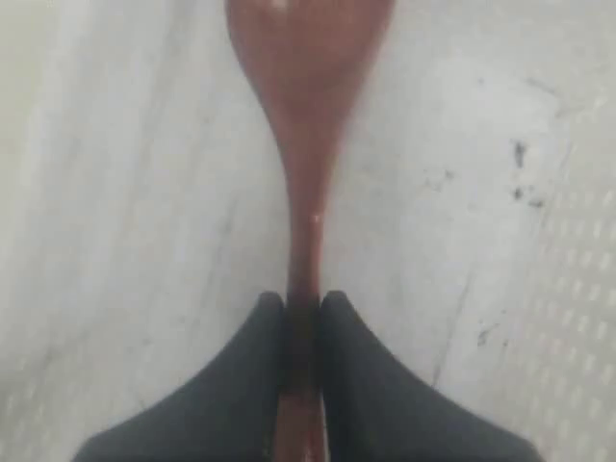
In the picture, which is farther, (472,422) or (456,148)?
(456,148)

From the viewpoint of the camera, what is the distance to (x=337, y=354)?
0.089 m

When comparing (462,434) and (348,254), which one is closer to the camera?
(462,434)

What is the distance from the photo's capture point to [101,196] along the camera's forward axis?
7.36 inches

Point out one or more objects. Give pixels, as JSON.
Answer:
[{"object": "spoon", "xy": [305, 115]}]

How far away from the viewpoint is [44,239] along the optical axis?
187 millimetres

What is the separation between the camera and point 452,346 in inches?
7.64

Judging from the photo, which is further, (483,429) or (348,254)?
(348,254)

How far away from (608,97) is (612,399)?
0.123 metres

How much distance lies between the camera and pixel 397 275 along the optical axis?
191 millimetres

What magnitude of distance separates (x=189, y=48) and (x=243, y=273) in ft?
0.297

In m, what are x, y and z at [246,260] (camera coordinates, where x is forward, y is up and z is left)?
(0.187, -0.020, 0.024)

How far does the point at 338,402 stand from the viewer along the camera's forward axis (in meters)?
0.086

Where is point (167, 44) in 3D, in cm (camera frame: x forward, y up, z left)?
(18.5, 6.4, 5.4)

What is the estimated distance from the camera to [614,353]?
19.4cm

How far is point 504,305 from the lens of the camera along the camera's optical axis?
193mm
